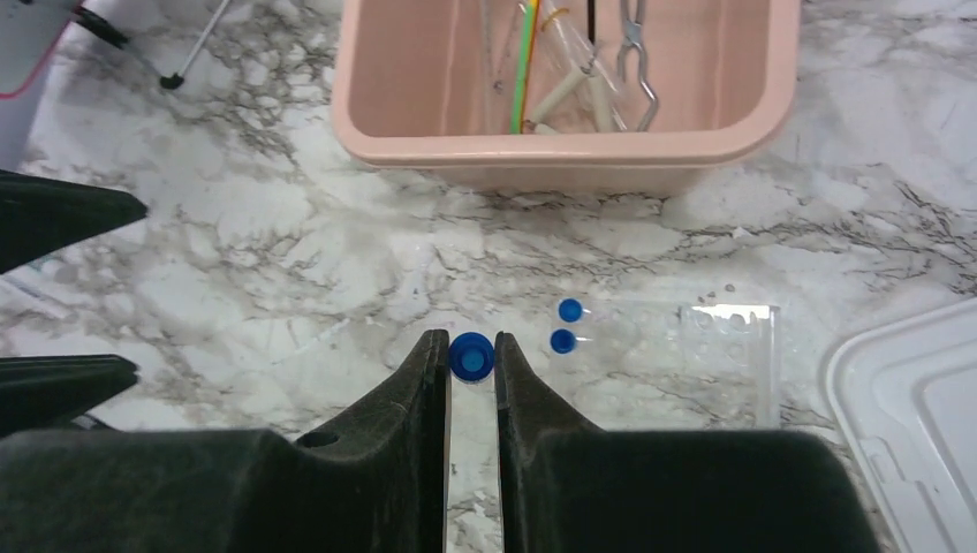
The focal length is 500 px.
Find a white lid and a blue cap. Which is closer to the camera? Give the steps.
White lid: at (900, 379), depth ≈ 28.0 cm
Blue cap: at (469, 351), depth ≈ 13.0 cm
Compare the depths: 13.0 < 28.0
Answer: blue cap
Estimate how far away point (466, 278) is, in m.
0.380
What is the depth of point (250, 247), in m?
0.444
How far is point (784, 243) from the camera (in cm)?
31.8
